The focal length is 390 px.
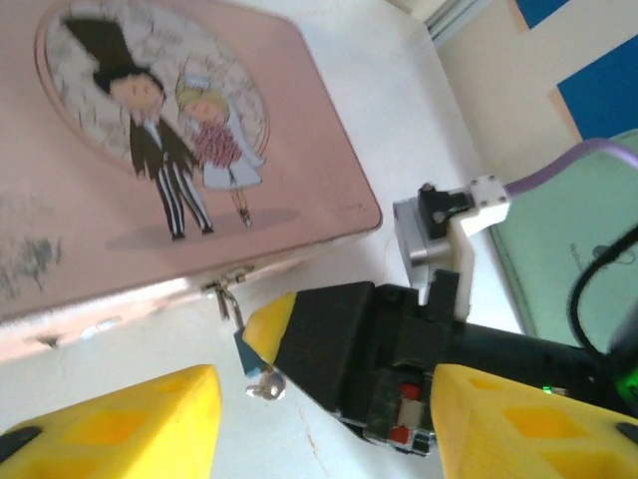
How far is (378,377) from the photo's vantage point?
0.14m

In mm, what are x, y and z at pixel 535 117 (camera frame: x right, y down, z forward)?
(351, -198, 631)

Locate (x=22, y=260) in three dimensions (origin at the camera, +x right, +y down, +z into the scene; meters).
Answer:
(-0.106, 0.008, 0.138)

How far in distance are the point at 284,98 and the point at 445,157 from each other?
370 millimetres

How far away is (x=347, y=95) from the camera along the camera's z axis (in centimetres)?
46.7

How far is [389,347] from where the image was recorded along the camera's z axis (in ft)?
0.55

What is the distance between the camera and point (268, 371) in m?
0.20

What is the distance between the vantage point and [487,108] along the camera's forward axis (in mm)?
691

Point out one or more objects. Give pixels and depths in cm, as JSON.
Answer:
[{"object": "small silver key", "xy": [267, 387], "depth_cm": 19.5}]

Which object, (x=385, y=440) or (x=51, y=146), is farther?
(x=51, y=146)

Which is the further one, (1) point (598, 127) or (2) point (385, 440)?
(1) point (598, 127)

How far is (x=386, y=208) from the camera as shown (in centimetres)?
43.0

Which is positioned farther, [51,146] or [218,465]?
[218,465]

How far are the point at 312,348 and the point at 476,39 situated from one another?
735mm

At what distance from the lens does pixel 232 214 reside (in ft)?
0.66

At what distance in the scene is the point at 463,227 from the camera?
0.19m

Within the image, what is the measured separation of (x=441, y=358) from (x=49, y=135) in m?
0.18

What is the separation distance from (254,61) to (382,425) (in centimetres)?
22.6
